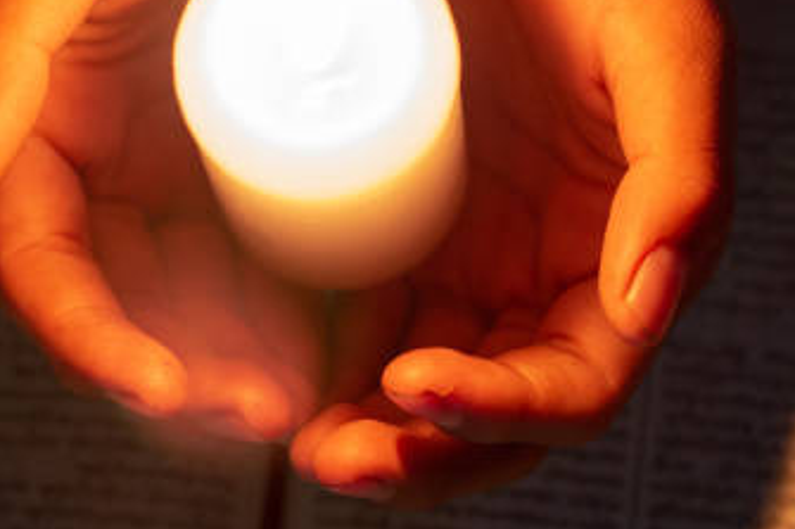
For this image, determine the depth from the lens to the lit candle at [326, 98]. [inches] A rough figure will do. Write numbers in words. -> Eleven inches.
